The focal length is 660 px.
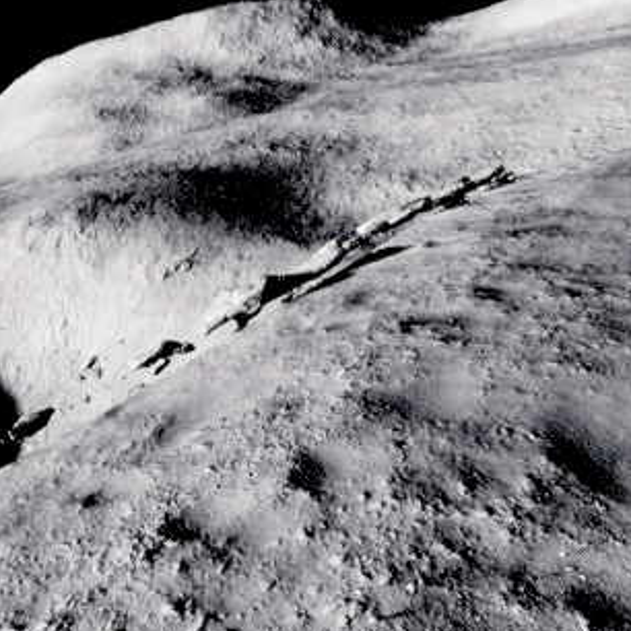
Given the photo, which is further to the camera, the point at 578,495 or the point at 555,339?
the point at 555,339

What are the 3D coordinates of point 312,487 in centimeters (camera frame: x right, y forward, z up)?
(-3, 480, -128)

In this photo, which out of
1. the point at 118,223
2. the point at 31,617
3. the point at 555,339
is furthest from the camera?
the point at 118,223

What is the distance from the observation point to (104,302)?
65596 mm

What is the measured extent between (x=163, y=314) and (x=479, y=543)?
58.7 metres

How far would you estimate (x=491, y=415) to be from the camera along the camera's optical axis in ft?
17.5

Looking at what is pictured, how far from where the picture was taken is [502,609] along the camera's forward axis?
3399 mm

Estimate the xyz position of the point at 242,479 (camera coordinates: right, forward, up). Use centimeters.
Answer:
(-59, 516, -131)

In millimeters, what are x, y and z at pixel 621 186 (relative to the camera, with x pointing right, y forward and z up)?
(5626, 12531, 2338)

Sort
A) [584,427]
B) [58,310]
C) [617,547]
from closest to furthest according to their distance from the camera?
1. [617,547]
2. [584,427]
3. [58,310]

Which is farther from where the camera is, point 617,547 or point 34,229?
point 34,229

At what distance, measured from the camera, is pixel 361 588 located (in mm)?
3654

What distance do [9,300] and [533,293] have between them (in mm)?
70790

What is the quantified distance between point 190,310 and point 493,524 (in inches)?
2224

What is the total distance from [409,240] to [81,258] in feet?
207

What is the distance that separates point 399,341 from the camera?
736 cm

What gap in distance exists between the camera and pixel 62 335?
64542 millimetres

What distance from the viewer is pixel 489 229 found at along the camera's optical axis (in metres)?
12.0

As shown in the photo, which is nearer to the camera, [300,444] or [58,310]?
[300,444]

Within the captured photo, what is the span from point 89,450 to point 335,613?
14.0 feet

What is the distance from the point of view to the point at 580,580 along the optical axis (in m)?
3.50

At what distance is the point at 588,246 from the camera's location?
9317mm

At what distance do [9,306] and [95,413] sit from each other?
77.2 feet
